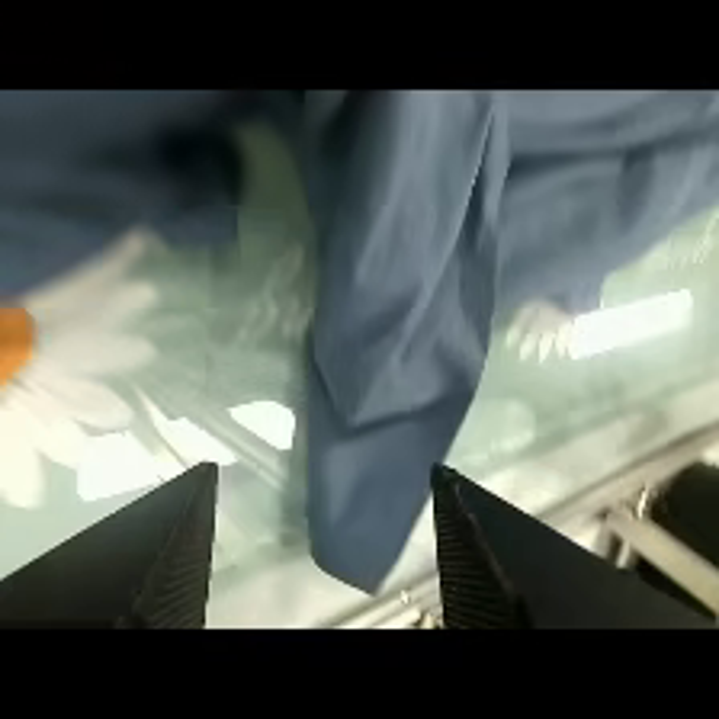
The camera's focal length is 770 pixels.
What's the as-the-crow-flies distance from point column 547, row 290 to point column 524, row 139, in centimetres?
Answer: 9
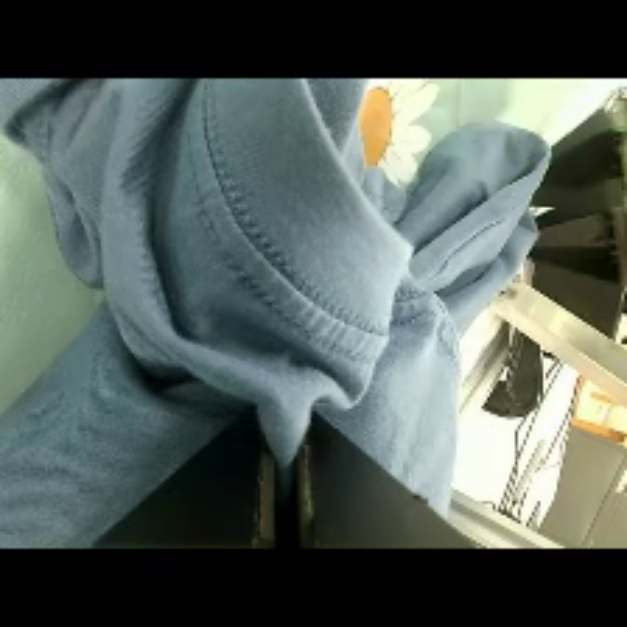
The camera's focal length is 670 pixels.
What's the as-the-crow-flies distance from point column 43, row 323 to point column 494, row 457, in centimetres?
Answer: 61
